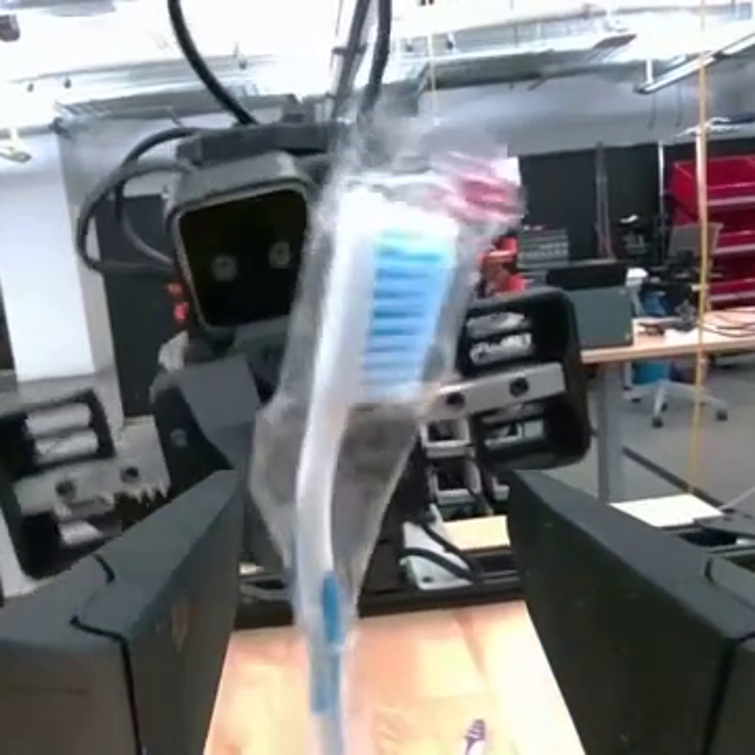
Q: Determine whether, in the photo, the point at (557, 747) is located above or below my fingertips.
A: below
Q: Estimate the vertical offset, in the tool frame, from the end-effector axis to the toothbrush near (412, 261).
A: up by 3.6 centimeters
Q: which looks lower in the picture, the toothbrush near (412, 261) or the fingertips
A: the fingertips
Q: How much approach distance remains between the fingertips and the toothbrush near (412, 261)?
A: 0.7 centimeters
